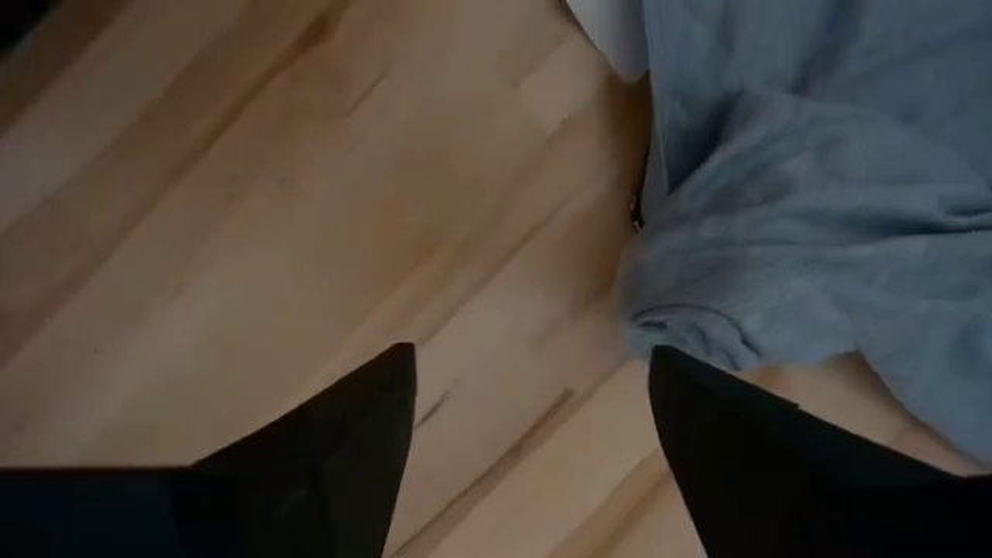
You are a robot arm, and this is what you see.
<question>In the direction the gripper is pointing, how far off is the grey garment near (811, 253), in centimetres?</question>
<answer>11.0 cm</answer>
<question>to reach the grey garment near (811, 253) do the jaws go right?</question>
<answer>Yes</answer>
